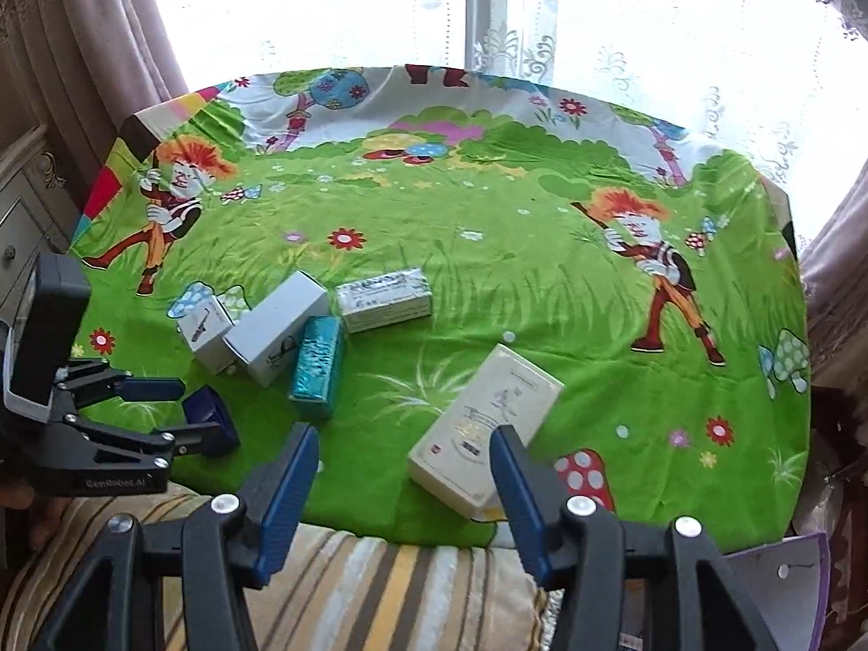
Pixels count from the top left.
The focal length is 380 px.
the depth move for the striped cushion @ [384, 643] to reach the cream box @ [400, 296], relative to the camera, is farther
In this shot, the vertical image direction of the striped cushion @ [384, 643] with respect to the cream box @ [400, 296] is down.
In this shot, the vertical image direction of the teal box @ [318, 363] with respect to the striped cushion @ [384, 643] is up.
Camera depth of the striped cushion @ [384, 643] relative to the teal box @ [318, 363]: closer.
